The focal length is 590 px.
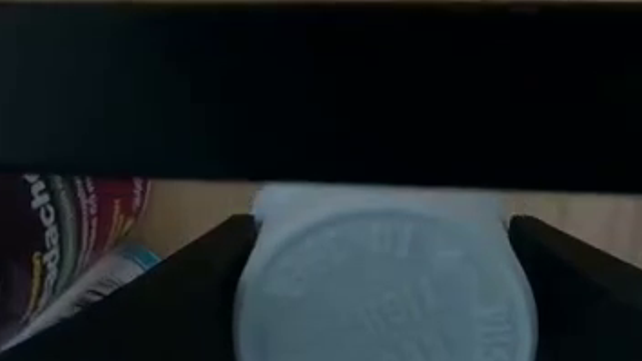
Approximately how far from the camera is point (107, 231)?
0.15 metres

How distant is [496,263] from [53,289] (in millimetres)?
94

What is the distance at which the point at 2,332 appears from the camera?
112mm

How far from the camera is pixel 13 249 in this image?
0.11 meters

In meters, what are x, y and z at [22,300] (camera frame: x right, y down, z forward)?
(-0.057, 0.023, 0.115)

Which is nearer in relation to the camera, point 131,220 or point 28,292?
point 28,292

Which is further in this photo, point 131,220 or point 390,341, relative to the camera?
point 131,220

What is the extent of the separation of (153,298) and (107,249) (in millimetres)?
92

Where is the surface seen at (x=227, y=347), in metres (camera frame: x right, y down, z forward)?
(-0.013, 0.024, 0.086)

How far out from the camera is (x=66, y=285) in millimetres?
135

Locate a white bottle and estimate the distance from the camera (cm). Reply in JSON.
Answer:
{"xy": [379, 331], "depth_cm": 8.4}

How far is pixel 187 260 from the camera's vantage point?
8.5cm

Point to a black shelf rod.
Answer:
(336, 95)

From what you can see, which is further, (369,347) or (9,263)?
(9,263)

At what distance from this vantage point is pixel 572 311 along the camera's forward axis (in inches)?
3.33

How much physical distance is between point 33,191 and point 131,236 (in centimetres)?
6.6

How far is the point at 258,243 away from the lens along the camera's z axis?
0.09m

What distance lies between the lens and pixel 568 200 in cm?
21.4

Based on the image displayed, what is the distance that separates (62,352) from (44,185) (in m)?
0.07
